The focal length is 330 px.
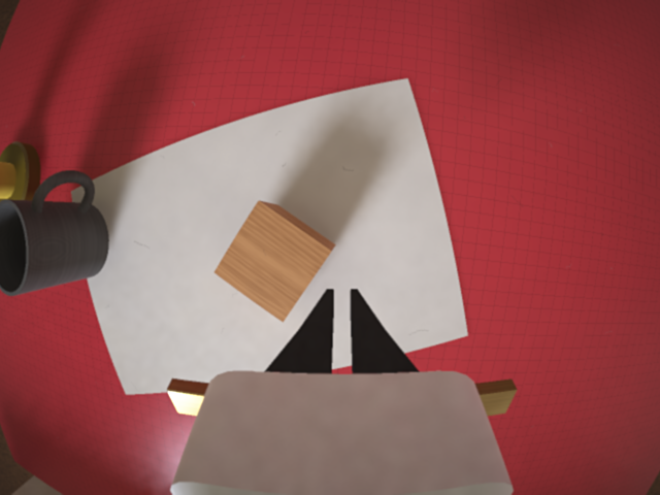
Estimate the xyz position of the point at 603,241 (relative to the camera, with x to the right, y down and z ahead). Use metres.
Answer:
(0.252, -0.005, 0.234)

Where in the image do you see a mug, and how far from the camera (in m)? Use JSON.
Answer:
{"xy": [50, 238], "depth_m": 0.188}

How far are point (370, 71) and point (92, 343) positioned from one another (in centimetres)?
36.8

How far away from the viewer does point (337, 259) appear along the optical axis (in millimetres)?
249

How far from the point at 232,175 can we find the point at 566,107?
29.7cm

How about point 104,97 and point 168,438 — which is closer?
point 104,97

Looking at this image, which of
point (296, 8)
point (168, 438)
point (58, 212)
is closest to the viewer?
point (58, 212)

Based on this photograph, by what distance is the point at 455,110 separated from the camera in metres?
0.24

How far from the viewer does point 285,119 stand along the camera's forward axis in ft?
0.80

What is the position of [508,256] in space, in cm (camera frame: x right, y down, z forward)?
(14.4, 0.7, 24.2)

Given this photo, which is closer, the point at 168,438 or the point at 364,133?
the point at 364,133

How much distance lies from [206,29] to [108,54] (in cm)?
11.7

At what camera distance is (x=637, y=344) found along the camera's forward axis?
237 millimetres

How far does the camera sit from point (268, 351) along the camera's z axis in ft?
0.85

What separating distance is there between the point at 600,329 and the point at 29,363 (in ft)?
2.15

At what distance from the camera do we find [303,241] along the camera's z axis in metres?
0.20

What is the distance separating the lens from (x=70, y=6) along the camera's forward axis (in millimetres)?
249

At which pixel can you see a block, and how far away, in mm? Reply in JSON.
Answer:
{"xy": [273, 258], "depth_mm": 198}

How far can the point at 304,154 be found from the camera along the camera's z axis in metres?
0.24
